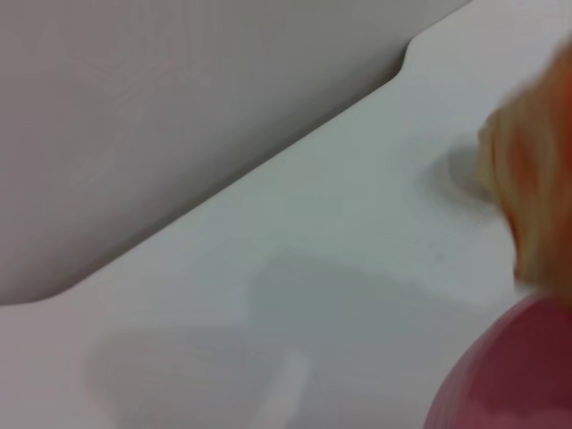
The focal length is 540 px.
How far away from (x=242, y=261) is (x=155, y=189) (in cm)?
7.9

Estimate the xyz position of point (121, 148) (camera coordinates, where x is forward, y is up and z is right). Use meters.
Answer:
(0.324, 0.040, -0.094)

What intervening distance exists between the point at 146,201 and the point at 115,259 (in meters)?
0.045

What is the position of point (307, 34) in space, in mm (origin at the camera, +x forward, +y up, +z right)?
(375, 125, 19)

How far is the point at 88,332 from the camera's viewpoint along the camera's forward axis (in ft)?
1.052

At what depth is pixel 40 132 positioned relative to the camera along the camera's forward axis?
0.916 feet

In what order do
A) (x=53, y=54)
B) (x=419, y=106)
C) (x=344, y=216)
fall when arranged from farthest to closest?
(x=419, y=106)
(x=344, y=216)
(x=53, y=54)

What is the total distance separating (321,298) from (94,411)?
0.142 metres

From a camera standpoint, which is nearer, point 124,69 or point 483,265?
point 124,69

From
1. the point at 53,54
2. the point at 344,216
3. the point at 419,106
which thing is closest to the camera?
the point at 53,54

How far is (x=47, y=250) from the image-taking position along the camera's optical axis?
0.337 meters

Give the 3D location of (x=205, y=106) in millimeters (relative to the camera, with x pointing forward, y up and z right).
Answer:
(351, 71, -48)

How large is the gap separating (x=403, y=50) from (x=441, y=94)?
6.7cm

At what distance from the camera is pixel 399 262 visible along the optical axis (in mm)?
350

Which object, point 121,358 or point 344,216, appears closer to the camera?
point 121,358

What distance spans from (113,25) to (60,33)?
2.7 cm

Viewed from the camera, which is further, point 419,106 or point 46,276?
point 419,106

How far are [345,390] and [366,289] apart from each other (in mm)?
65

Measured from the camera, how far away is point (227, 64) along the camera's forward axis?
0.340 m

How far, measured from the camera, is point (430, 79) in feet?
1.472

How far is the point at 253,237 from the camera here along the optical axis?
1.180ft

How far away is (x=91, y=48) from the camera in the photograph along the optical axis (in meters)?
0.268

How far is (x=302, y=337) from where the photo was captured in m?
0.320
